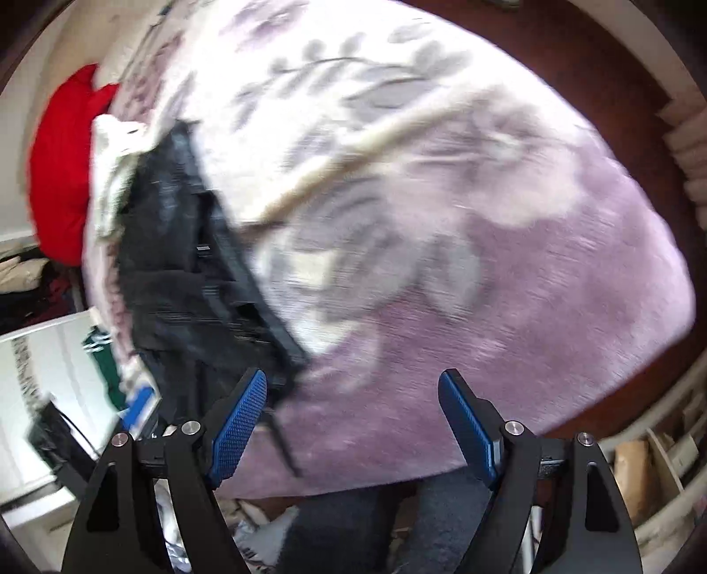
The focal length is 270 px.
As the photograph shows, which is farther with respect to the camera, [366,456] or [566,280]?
[366,456]

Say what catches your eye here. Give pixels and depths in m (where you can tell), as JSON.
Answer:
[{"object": "cream garment", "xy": [111, 176]}, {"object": "bedspread", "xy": [485, 247], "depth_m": 0.153}, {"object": "jacket", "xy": [185, 283]}, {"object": "thin black strap", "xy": [283, 441]}]

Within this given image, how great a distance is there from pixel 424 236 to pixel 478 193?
45mm

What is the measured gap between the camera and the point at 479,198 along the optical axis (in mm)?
149

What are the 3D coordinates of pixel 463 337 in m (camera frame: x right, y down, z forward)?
(0.072, 0.025, 0.167)

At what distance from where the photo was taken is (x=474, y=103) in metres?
0.136

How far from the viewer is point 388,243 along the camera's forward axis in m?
0.178

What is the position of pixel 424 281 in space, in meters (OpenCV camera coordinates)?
(0.046, -0.012, 0.172)

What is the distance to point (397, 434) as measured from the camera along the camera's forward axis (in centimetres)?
19.9

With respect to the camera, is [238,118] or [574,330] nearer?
[574,330]

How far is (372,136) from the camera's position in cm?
17.0

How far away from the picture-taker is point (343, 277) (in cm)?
19.6

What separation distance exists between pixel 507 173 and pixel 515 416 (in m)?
0.164

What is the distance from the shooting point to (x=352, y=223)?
187 millimetres

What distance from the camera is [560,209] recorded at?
127 mm

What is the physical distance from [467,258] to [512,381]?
0.289ft

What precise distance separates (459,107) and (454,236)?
0.302 ft
